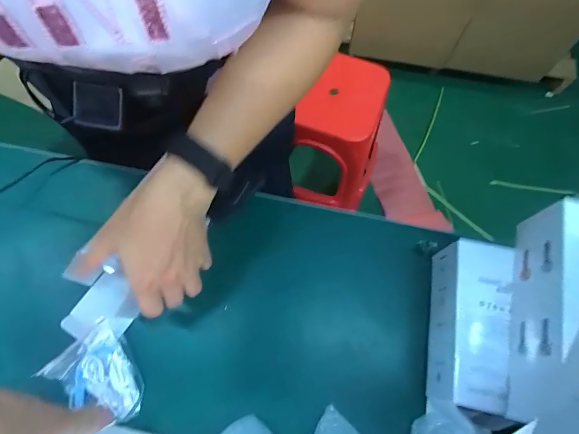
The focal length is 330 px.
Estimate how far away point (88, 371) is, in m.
0.349
